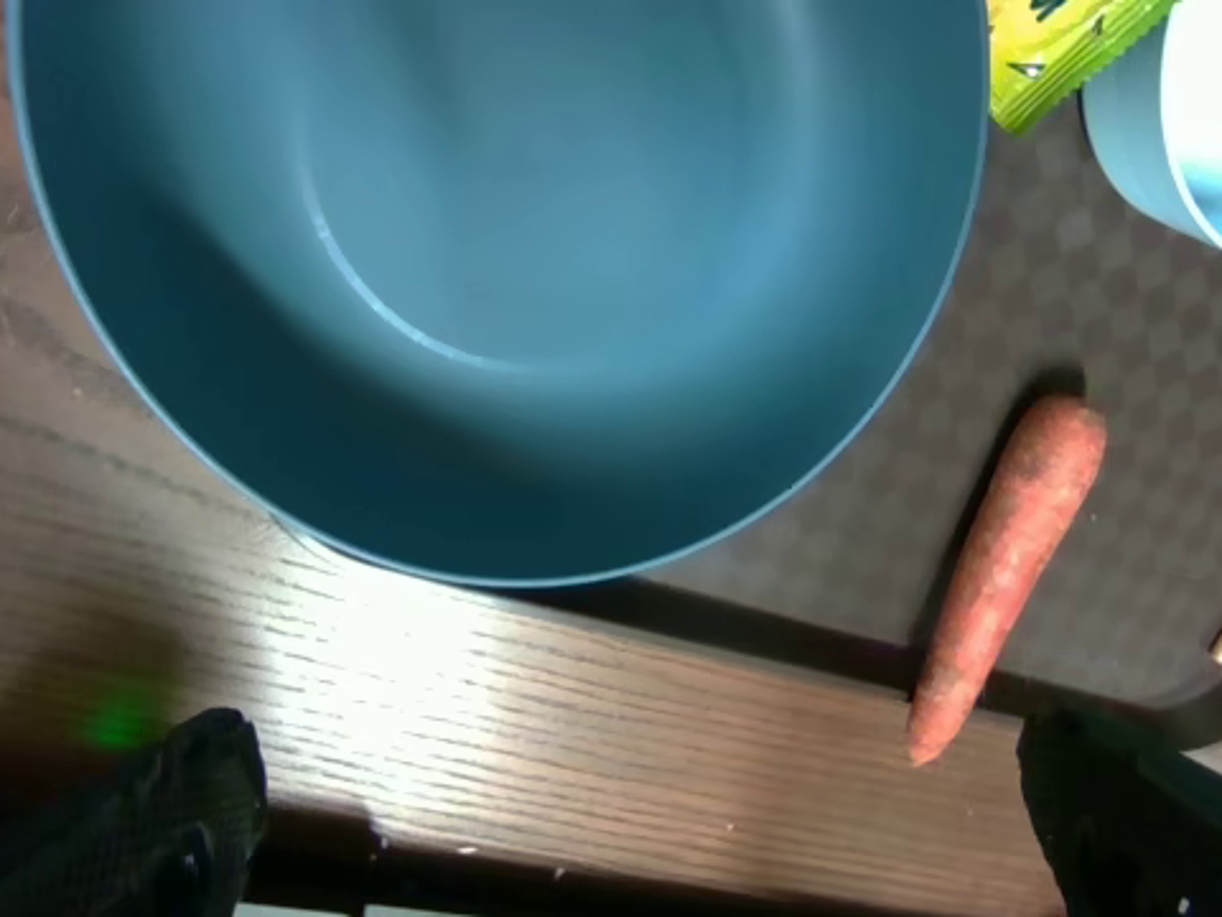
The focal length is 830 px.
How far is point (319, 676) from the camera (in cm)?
26.4
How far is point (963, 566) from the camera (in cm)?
27.9
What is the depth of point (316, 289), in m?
0.206
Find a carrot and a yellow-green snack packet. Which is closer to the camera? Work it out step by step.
Carrot: pixel (1050, 462), depth: about 26.0 cm
Yellow-green snack packet: pixel (1062, 39), depth: about 20.3 cm
Comparison: 20.3 < 26.0
Closer: yellow-green snack packet
